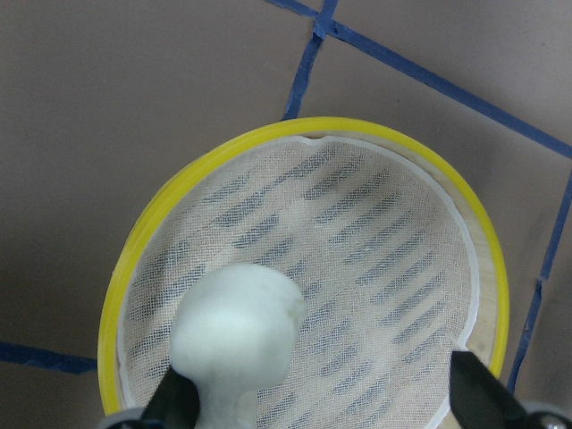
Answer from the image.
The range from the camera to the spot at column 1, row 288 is 22 cm.
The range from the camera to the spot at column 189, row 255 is 22 cm.
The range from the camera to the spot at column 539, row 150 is 32 cm.
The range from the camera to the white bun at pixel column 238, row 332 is 15 cm.
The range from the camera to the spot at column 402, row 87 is 28 cm.
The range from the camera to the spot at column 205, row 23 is 24 cm.
